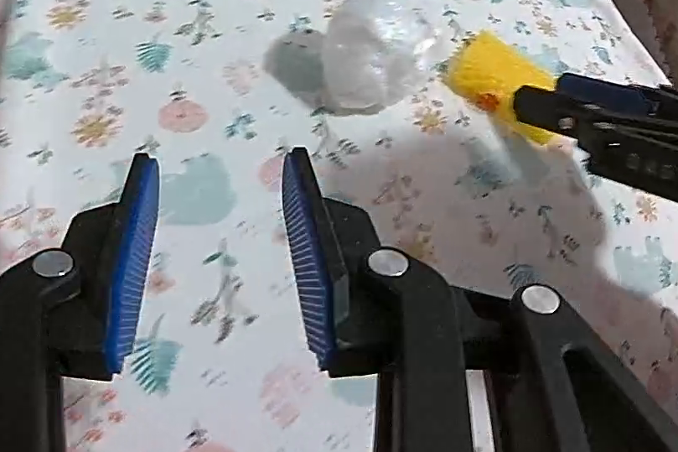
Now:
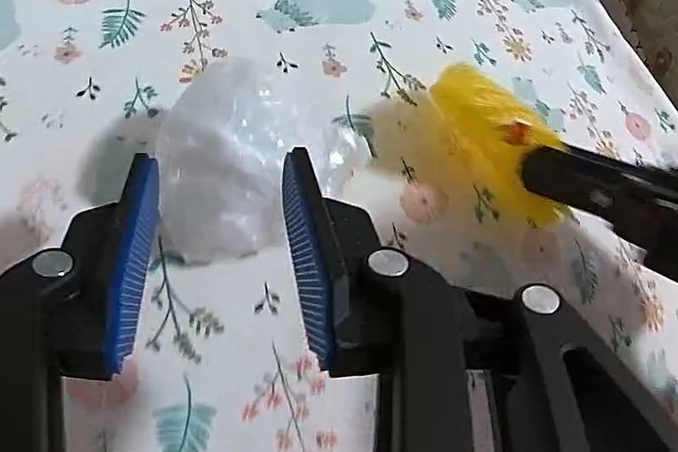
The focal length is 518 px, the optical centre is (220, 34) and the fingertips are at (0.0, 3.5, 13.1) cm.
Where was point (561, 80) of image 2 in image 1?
[579, 52]
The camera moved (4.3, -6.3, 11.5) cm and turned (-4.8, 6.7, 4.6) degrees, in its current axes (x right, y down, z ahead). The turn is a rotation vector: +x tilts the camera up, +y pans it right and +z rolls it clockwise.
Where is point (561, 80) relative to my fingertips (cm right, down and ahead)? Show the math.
Match in image 1: (579, 52)
Lens distortion: too large to triangulate
Estimated depth ≈ 25.4 cm
Right of the camera ≈ 19.9 cm
Down from the camera ≈ 2.7 cm
From the fingertips = (right, down, depth) - fingertips = (19.9, 2.7, 25.4) - (0.0, 3.5, 13.1) = (19.9, -0.8, 12.3) cm
If I closed now, would that point be between the fingertips? no
